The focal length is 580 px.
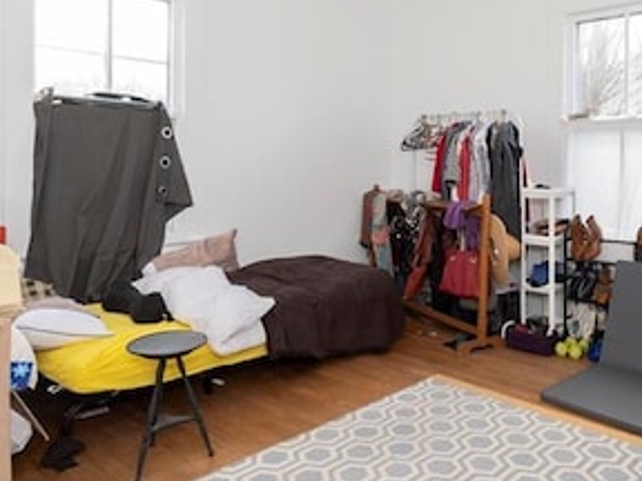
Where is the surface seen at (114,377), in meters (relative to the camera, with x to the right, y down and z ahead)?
(-0.81, 0.54, 2.70)

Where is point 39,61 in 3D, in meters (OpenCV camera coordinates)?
(-1.51, -1.01, 3.42)

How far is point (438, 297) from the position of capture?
438 cm

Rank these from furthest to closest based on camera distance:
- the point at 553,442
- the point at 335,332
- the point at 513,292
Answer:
the point at 513,292 > the point at 335,332 > the point at 553,442

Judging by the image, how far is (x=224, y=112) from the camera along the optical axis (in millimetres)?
4025

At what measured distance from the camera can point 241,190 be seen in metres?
4.19

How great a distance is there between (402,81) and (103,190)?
2623mm

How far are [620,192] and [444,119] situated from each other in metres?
1.56

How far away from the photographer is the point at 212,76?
394 cm

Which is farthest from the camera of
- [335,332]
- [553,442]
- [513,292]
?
[513,292]

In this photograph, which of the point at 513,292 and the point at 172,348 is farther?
the point at 513,292

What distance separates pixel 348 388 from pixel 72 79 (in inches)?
92.1

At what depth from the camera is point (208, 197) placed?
4014 millimetres

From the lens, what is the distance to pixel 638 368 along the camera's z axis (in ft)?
9.70

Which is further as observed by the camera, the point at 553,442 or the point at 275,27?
the point at 275,27

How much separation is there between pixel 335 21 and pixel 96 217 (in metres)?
2.33

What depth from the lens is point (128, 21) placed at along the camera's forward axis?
3.67 m

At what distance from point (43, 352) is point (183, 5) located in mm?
2231

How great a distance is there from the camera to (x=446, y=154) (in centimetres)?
420

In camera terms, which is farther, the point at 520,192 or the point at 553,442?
the point at 520,192

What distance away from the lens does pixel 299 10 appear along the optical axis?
14.2ft

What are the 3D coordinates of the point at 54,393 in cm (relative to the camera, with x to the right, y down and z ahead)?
(-127, 72, 332)

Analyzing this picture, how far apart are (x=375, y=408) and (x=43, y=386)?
1.64 m
